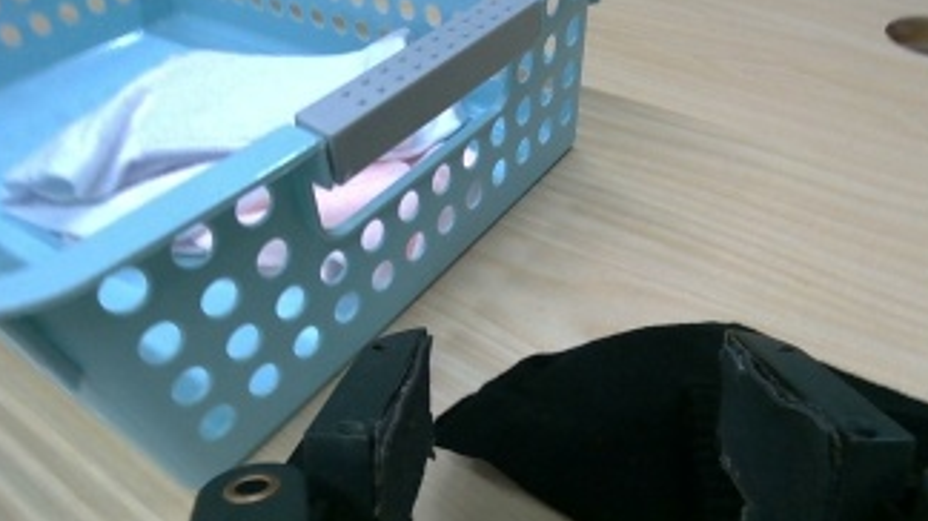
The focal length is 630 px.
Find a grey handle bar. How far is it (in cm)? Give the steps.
Pixel: (416, 81)
Edge pixels: (411, 45), (448, 105)
Size in pixels = √((448 − 411)² + (105 − 45)²) = 70 px
Real size ≈ 1.6 cm
Depth = focal length × real size ÷ size in pixels = 630 × 1.6 ÷ 70 = 14.4 cm
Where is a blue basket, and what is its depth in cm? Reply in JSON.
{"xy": [176, 296], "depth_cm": 12.4}
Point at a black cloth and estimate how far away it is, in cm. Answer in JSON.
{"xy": [602, 436], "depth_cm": 15.1}
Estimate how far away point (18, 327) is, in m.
0.10
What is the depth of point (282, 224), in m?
0.14
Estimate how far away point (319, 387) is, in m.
0.18
